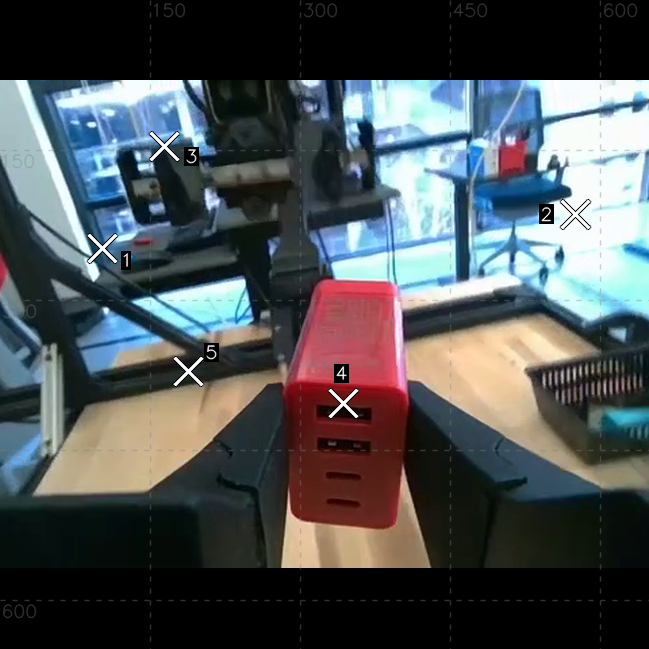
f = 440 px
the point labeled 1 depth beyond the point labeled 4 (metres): 3.21
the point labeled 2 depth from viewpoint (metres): 3.60
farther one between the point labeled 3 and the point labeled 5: point labeled 5
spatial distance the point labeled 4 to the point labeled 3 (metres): 0.27
